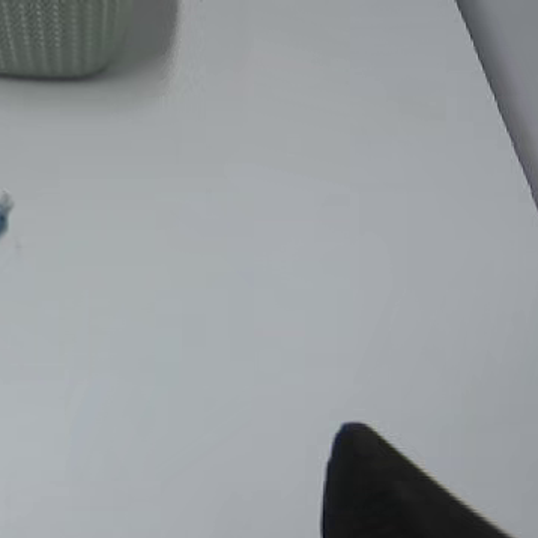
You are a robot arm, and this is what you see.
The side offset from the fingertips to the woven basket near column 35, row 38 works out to 0.069 m left.
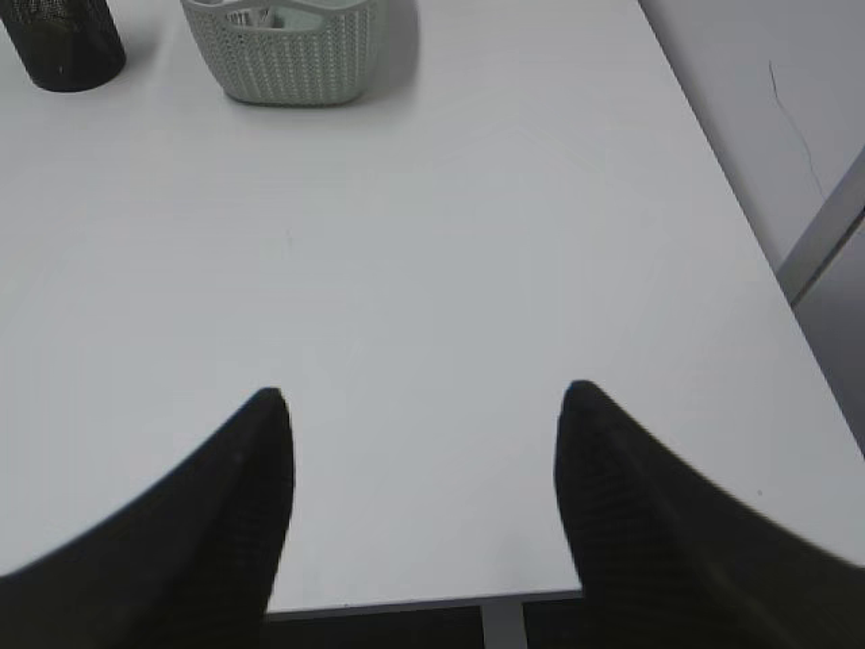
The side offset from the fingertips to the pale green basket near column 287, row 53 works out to 0.096 m left.
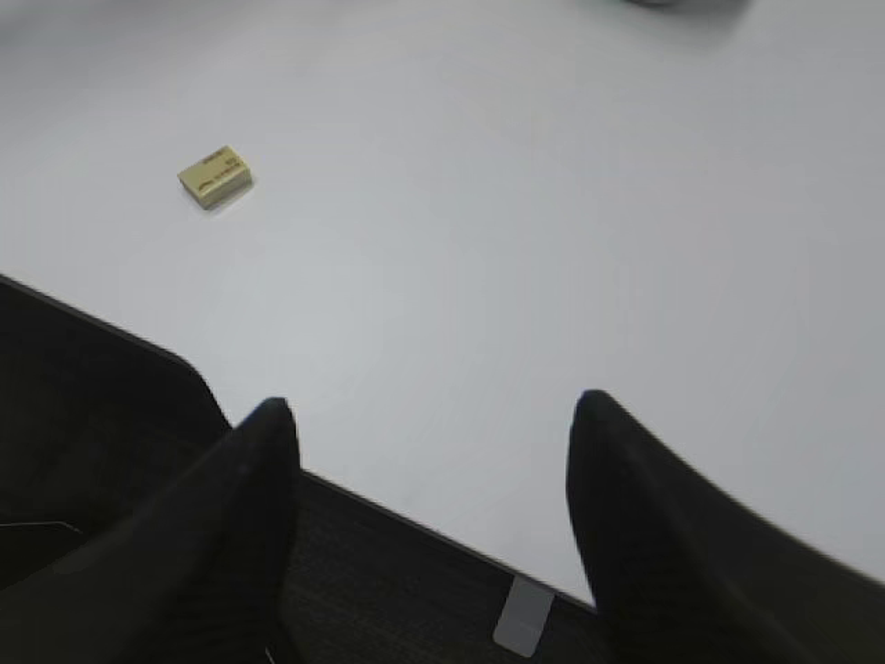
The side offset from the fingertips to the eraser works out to 0.113 m left.
